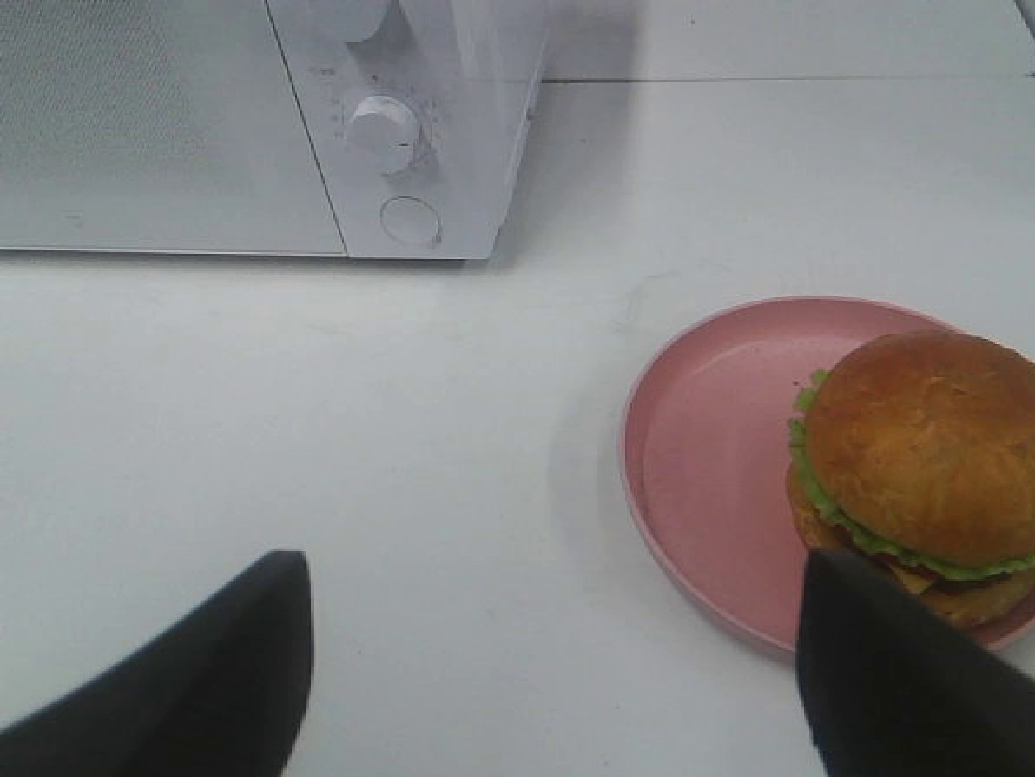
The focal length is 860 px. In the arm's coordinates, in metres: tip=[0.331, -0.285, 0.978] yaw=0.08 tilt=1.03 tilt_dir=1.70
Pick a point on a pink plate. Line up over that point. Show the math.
Pink plate: pixel (695, 437)
Where the gripper would land: below the picture
Gap right in the picture: about 0.058 m
Gap up in the picture: about 0.202 m
Picture right, in the arm's axes = (cos(yaw), sin(yaw)) = (cos(0.08), sin(0.08)) = (0.997, 0.080)
Picture up, in the arm's axes = (-sin(yaw), cos(yaw)) = (-0.080, 0.997)
Move = gap right * picture right + gap up * picture up = 0.058 * (0.997, 0.080) + 0.202 * (-0.080, 0.997) = (0.042, 0.206) m
New position = tip + move = (0.331, -0.285) + (0.042, 0.206) = (0.373, -0.079) m
Length of the move = sqrt(0.042^2 + 0.206^2) = 0.210 m
Lined up before the move (within 0.02 m)? 0.210 >= 0.02, so no
